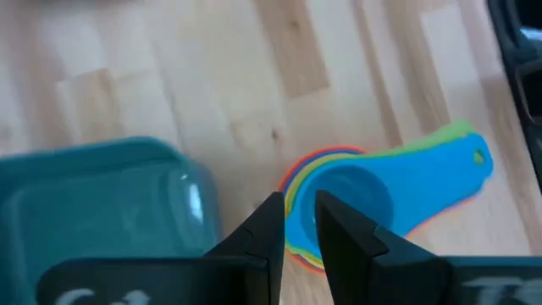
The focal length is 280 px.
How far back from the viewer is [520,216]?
22.9 cm

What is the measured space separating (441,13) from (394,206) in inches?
7.18

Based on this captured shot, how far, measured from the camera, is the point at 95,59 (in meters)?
0.244

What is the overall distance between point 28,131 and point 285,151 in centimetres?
23.2

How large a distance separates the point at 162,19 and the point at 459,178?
0.265 m

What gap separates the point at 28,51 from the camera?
0.246m

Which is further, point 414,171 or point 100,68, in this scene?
point 100,68

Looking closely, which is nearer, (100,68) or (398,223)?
(398,223)

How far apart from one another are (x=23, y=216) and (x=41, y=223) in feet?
0.053

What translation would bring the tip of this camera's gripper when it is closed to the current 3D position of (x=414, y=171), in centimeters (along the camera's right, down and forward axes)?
(7.7, -0.9, 5.8)

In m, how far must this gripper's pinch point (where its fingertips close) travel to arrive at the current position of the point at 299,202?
0.061

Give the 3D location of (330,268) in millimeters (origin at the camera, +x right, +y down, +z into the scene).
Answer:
(18, 35, 85)

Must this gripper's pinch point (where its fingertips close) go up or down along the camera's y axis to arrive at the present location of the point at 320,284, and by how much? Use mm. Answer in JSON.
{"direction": "down", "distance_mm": 90}

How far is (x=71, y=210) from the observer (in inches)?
9.06

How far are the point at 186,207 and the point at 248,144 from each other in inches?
2.94

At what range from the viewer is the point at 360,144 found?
23.4 centimetres

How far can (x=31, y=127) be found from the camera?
24.4 cm

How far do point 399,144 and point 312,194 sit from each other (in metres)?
0.108

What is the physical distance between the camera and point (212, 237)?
232 mm

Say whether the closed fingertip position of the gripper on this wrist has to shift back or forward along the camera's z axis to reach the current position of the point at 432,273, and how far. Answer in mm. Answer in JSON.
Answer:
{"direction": "back", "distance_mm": 71}

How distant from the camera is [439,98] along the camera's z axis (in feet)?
0.765

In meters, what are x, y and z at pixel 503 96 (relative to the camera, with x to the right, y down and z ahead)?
(0.196, -0.051, 0.231)

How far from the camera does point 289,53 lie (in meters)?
0.238

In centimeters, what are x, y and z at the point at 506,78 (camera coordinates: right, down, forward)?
(19.9, -6.6, 23.1)

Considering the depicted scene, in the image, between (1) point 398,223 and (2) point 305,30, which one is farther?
(2) point 305,30
